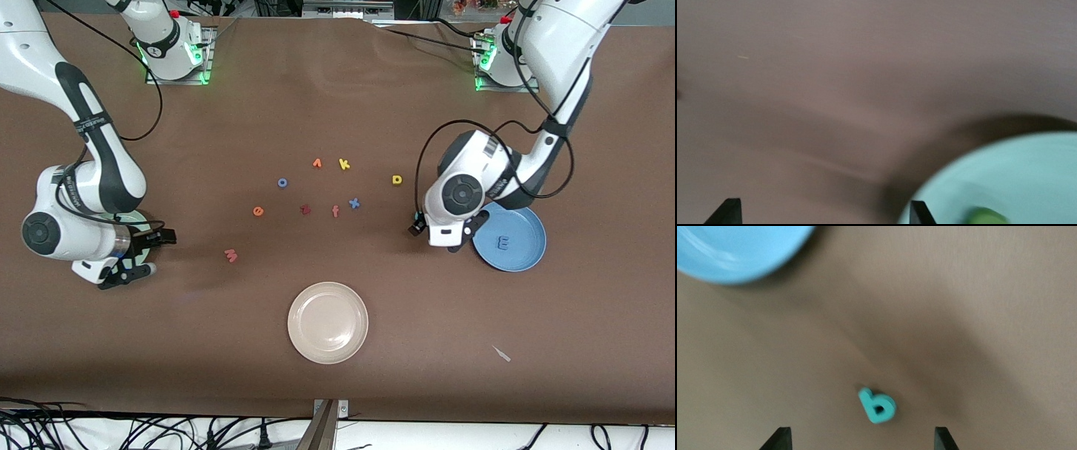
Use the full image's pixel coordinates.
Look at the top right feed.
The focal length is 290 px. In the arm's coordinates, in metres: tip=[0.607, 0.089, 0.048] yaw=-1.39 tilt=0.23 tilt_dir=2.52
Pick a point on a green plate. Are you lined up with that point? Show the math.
Green plate: pixel (1022, 176)
Spot straight below the gripper: (843, 164)
Gap right in the image ≈ 0.121 m
Gap up in the image ≈ 0.003 m
Image right, in the arm's axes = (cos(yaw), sin(yaw)) = (cos(-1.39), sin(-1.39)) = (0.180, -0.984)
Image up, in the arm's axes = (-sin(yaw), cos(yaw)) = (0.984, 0.180)
Move = gap right * image right + gap up * image up = 0.121 * (0.180, -0.984) + 0.003 * (0.984, 0.180) = (0.025, -0.119) m
Target = tip + move = (0.607, 0.089) + (0.025, -0.119) = (0.632, -0.030) m
Length of the move = sqrt(0.025^2 + (-0.119)^2) = 0.122 m
Lined up (within 0.02 m)? 0.122 >= 0.02, so no
